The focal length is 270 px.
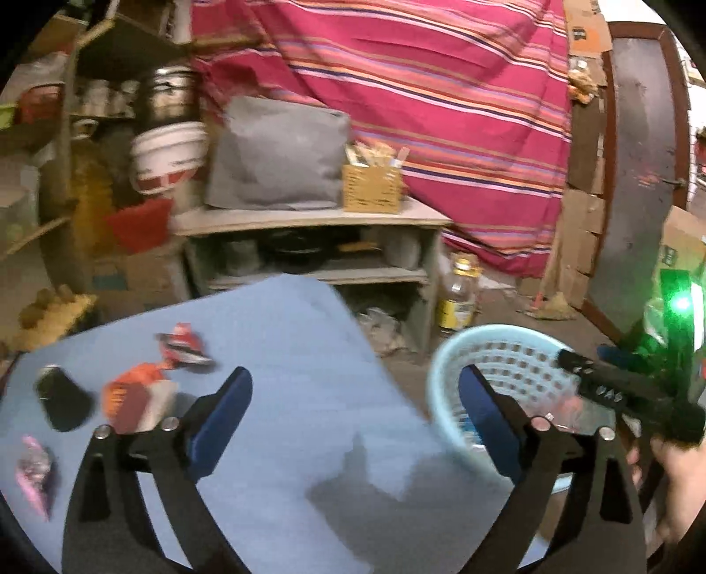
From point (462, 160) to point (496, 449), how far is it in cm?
114.4

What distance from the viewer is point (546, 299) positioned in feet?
4.217

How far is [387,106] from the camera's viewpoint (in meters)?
0.838

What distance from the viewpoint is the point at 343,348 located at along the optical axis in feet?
1.100

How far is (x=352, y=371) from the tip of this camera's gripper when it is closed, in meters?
0.180

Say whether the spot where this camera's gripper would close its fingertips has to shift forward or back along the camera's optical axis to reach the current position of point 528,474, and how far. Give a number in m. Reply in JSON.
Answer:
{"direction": "back", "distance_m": 0.085}

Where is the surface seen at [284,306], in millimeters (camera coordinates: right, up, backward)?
(-108, -26, -418)

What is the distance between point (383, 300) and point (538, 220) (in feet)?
3.122

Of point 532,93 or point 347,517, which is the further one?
point 532,93

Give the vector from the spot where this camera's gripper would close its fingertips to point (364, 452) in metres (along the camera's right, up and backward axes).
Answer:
(0.010, -0.109, -0.079)

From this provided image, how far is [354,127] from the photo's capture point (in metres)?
0.877

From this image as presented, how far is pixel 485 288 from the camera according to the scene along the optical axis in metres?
1.404

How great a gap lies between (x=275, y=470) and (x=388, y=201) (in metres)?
0.667

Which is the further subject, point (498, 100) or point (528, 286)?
point (528, 286)

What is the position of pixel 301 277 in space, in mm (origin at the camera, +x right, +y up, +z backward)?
(-99, 24, -513)

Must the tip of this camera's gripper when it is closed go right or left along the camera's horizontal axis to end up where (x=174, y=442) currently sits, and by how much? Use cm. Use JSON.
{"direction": "left", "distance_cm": 5.2}

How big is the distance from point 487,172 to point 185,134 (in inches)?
46.97

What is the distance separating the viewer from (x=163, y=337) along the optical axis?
24.9 cm

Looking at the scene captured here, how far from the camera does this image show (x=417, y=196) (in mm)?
1028

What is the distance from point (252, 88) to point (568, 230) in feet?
5.671

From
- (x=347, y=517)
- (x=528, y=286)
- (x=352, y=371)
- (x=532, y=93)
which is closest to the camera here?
(x=347, y=517)

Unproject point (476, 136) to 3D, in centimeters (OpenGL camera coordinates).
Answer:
(51.8, 64.5, -92.5)

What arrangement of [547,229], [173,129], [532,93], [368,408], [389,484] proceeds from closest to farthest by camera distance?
[389,484], [368,408], [173,129], [532,93], [547,229]

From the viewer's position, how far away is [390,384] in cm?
28.6

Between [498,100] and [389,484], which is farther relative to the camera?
[498,100]

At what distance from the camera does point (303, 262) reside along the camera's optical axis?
32.33 inches

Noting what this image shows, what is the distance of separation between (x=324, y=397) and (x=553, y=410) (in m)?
0.337
